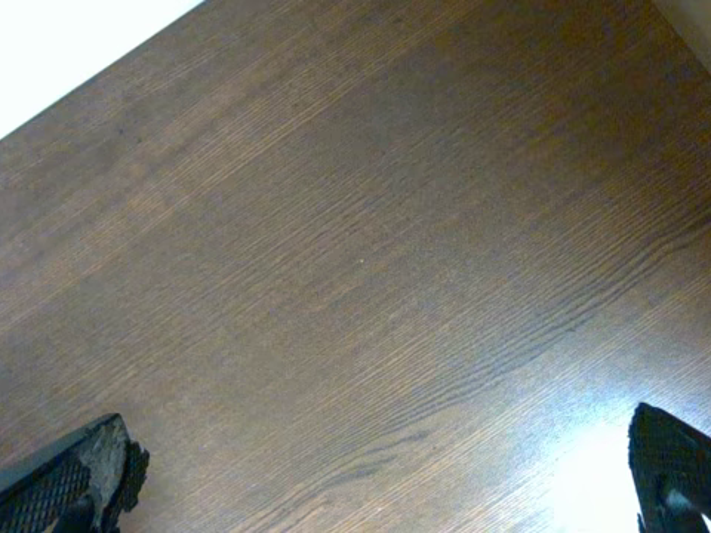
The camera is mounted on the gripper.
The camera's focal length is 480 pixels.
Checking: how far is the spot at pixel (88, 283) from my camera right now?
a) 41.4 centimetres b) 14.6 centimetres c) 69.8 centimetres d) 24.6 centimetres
a)
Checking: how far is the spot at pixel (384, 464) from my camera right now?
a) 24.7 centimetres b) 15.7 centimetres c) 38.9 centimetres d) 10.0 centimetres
c)
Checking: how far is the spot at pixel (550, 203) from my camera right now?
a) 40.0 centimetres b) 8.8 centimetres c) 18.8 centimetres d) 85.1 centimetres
a)
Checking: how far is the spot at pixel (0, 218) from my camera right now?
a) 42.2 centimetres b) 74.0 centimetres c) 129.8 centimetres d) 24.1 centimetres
a)
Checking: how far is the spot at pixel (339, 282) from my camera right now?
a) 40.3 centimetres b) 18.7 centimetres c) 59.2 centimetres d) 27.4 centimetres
a)
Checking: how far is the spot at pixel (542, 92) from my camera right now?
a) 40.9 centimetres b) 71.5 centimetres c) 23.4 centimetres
a)
